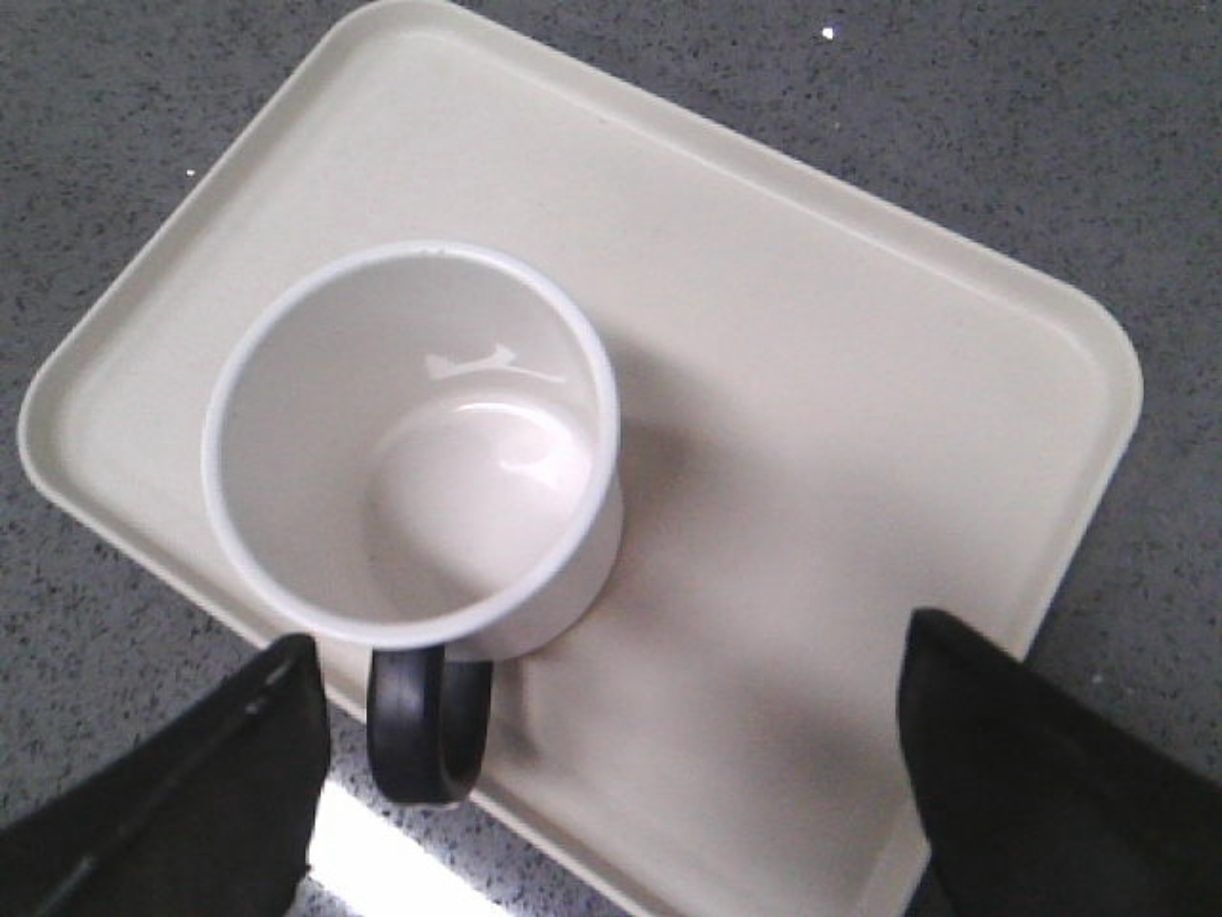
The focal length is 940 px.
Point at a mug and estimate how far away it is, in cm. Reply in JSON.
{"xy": [413, 421], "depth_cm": 29.9}
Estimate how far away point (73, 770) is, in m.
0.278
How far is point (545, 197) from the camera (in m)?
0.331
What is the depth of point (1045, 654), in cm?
26.9
